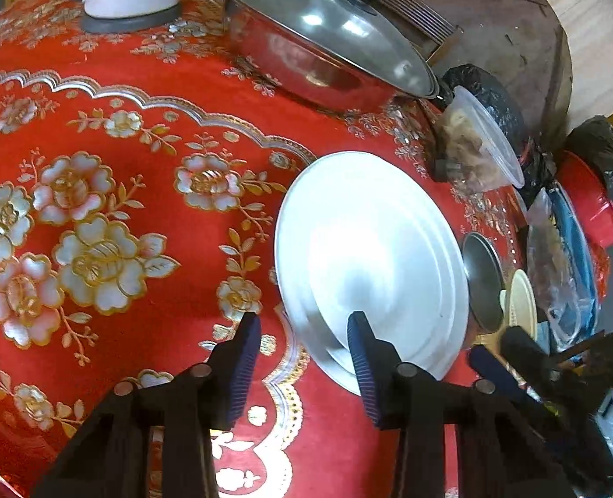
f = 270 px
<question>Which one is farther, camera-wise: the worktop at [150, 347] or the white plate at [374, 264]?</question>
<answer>the white plate</answer>
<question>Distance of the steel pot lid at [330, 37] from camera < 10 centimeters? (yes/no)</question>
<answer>no</answer>
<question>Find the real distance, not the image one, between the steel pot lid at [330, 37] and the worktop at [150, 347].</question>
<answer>37.2 centimeters</answer>
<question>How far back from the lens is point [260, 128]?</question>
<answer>20.3 centimeters</answer>
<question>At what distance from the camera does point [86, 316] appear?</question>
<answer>10.7 centimeters</answer>
